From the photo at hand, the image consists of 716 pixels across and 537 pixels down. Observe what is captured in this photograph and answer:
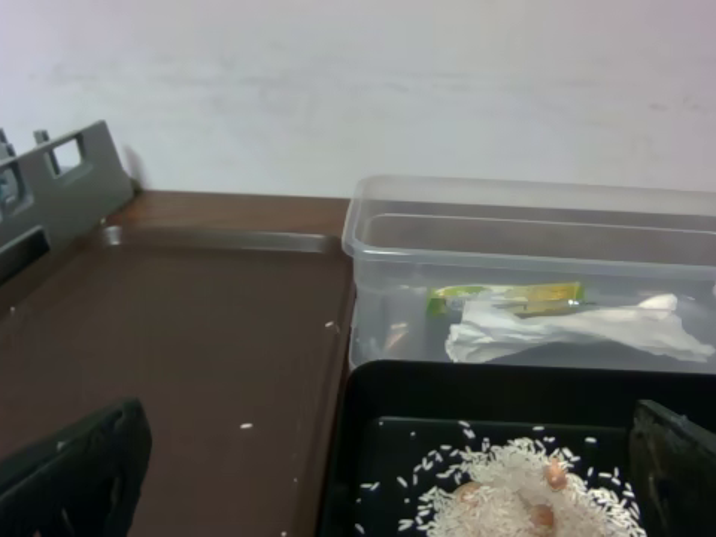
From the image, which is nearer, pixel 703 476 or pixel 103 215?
pixel 703 476

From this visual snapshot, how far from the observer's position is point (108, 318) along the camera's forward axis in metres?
0.402

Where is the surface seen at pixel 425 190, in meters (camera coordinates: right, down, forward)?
(0.061, -0.070, 0.431)

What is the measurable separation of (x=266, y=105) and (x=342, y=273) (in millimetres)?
244

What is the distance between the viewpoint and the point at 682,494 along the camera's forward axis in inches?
3.00

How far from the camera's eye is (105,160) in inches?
22.39

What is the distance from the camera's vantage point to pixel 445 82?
534 mm

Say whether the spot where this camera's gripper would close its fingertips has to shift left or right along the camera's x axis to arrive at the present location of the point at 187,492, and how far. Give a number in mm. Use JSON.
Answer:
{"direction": "left", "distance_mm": 97}

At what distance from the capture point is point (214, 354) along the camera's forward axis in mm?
364

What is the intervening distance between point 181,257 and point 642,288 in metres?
0.411

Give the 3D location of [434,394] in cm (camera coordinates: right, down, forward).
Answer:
(4.8, 7.9, 30.2)

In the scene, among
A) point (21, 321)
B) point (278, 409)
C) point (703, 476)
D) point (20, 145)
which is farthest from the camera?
point (20, 145)

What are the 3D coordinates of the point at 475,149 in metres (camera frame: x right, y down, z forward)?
(0.139, -0.141, 0.567)

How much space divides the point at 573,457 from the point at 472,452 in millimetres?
60

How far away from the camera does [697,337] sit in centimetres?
35.3

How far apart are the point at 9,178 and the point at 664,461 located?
528mm

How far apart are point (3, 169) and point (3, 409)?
228 millimetres

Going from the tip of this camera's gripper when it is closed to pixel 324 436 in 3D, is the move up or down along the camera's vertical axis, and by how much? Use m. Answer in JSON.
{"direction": "down", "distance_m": 0.067}

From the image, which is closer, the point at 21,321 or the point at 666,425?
the point at 666,425

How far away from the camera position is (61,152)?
55.2 centimetres

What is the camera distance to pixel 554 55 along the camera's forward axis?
1.666 ft

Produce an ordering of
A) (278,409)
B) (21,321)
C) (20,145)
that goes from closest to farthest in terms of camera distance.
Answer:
(278,409), (21,321), (20,145)

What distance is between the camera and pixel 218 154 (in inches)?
23.83

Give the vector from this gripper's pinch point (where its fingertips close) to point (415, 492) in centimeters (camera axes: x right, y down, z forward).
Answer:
(2.7, 8.9, 16.9)

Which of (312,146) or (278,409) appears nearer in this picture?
(278,409)

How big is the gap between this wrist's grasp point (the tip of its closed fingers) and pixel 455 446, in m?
0.215

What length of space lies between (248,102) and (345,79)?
0.117m
